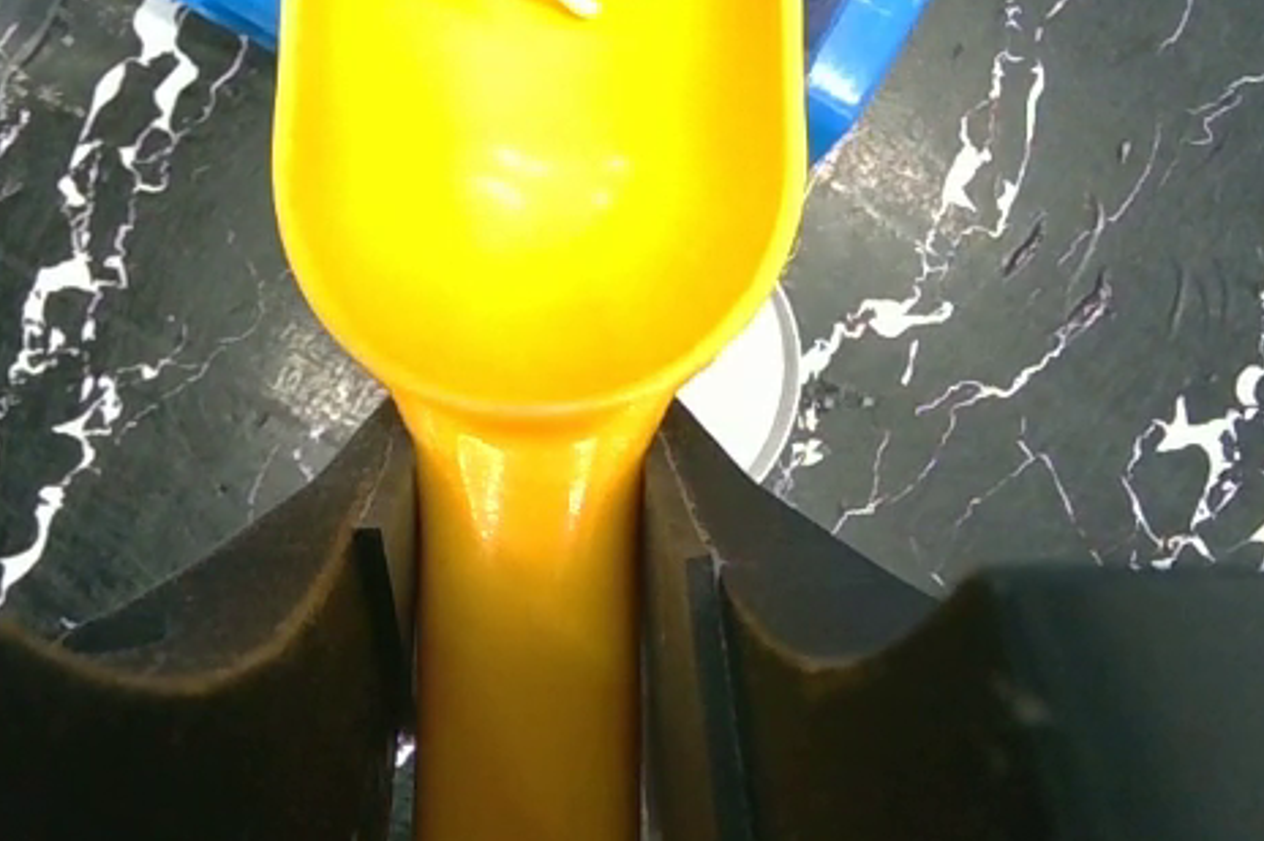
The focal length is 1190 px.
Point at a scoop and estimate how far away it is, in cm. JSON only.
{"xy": [535, 159], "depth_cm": 14.8}
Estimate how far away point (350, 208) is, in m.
0.14
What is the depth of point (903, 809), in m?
0.05
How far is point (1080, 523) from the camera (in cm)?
29.9
